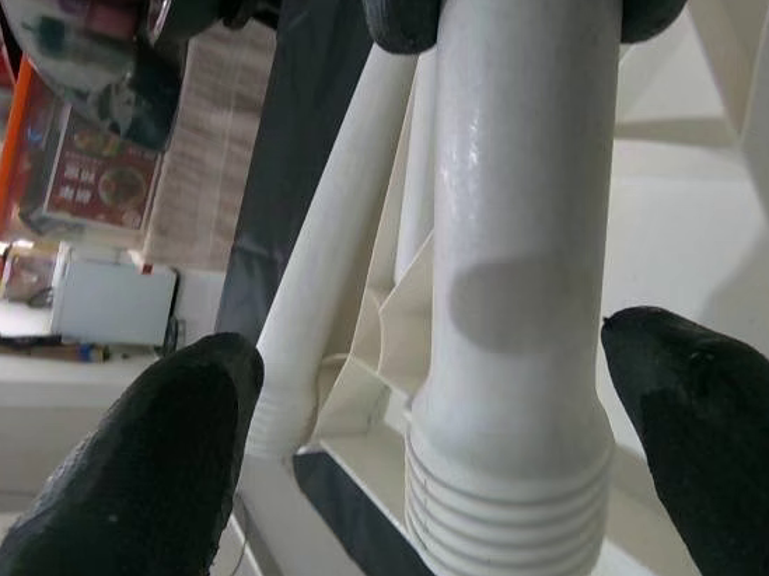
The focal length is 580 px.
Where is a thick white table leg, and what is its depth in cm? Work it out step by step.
Position in the image: (510, 437)
Edge pixels: (434, 238), (603, 242)
Apparent span = √((603 − 434)² + (242 − 238)²) = 169 px
True span ≈ 2.8 cm
Depth = focal length × true span ÷ apparent span = 580 × 2.8 ÷ 169 = 9.6 cm
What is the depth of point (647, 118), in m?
0.211
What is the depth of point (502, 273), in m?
0.091
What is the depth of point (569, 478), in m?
0.096
